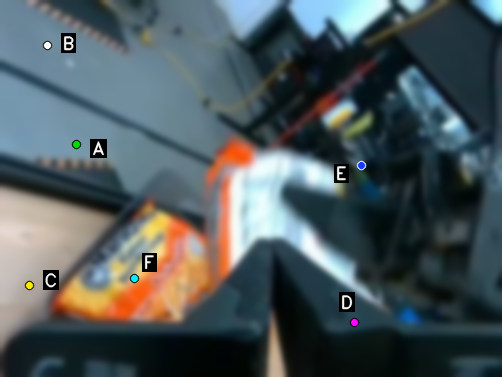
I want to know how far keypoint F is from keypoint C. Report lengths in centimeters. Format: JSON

{"value_cm": 7.8}

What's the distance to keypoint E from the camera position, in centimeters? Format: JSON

{"value_cm": 232.9}

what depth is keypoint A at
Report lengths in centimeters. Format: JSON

{"value_cm": 157.3}

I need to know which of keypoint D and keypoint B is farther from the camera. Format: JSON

{"value": "keypoint B"}

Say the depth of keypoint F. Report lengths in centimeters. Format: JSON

{"value_cm": 28.0}

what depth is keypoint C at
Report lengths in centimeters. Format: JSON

{"value_cm": 24.9}

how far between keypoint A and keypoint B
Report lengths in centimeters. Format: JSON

{"value_cm": 65.7}

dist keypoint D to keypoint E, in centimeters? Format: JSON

{"value_cm": 239.0}

